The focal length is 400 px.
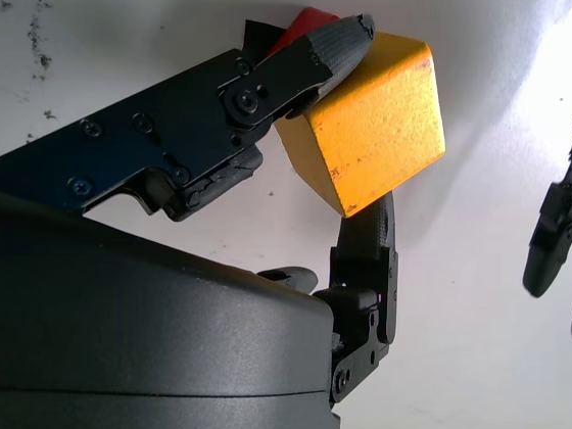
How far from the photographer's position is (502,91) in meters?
0.28

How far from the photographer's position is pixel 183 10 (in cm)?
21.8

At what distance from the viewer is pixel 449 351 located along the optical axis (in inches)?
16.71

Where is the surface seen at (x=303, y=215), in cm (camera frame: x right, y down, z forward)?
(1.4, 0.0, 30.2)

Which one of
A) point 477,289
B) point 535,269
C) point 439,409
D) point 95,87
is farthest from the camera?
point 439,409

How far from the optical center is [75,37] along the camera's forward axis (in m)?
0.21

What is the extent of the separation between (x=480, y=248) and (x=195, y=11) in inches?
11.79

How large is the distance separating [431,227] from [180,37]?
0.782ft

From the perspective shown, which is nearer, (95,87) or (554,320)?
(95,87)

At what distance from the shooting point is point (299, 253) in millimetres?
318

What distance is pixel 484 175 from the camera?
31.5 cm

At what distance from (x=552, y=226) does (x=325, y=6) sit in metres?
0.21

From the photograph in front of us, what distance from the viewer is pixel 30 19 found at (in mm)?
205

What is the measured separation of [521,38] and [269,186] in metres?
0.20

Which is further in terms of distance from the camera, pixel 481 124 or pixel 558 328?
pixel 558 328

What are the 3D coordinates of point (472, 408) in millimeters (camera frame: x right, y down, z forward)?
(232, 241, 493)

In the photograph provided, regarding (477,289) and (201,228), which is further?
(477,289)

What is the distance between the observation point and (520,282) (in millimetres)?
389

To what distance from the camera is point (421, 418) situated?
0.48 m

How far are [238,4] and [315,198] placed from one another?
5.45 inches

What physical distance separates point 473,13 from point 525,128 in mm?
103

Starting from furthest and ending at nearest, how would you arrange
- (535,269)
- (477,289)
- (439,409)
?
(439,409)
(477,289)
(535,269)

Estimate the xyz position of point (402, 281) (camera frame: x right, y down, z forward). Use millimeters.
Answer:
(105, 60, 357)
